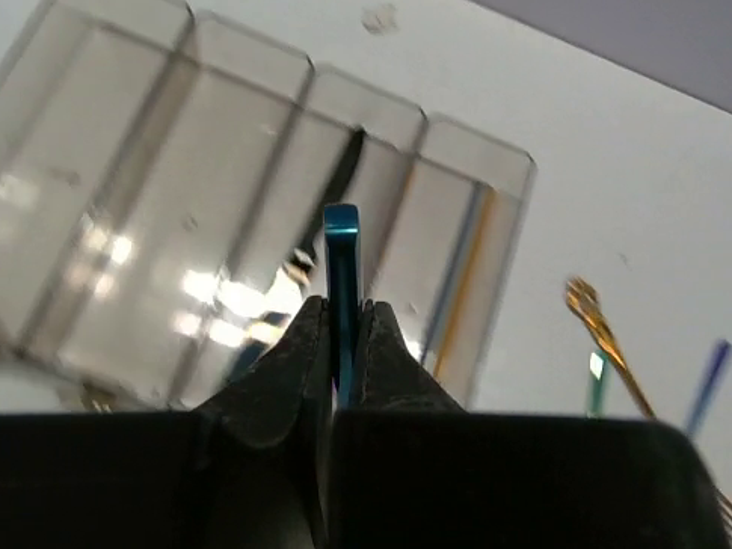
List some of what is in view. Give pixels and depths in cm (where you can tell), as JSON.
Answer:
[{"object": "black utensil", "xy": [349, 169], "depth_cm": 42.0}, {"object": "slim blue utensil", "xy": [340, 264]}, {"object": "containers", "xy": [129, 151], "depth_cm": 39.1}]

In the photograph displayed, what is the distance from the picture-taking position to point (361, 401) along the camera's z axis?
0.279 feet

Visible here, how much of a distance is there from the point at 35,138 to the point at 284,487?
1.288 feet

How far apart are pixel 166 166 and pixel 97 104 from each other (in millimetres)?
63

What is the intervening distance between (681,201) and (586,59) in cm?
14.0

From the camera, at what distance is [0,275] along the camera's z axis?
0.360 metres

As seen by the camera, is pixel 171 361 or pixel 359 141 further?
pixel 359 141

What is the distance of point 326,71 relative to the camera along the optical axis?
16.98 inches

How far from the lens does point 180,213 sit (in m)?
0.390

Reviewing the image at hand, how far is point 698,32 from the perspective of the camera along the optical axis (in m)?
0.432

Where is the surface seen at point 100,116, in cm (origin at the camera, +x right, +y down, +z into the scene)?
(-17.8, -10.6, 39.2)

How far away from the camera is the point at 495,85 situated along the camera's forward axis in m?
0.460

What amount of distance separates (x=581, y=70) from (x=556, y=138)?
2.76 inches

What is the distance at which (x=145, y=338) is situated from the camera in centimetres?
37.0

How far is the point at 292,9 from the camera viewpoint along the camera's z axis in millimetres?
437

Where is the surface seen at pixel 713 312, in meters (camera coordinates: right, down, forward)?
(0.271, 0.030, 0.458)

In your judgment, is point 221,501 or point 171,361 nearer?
point 221,501

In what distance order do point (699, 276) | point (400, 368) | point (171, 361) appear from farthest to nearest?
1. point (699, 276)
2. point (171, 361)
3. point (400, 368)
